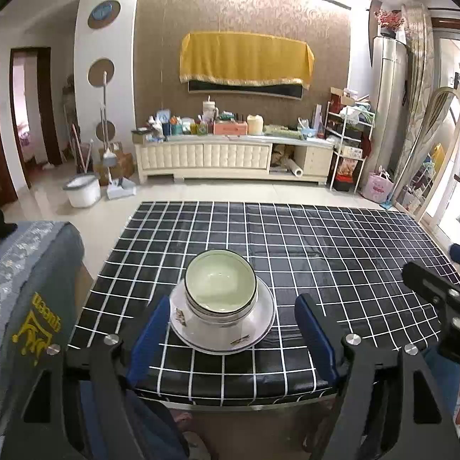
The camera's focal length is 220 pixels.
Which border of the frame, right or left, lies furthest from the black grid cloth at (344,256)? Left.
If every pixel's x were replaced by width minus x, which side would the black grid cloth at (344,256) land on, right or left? Left.
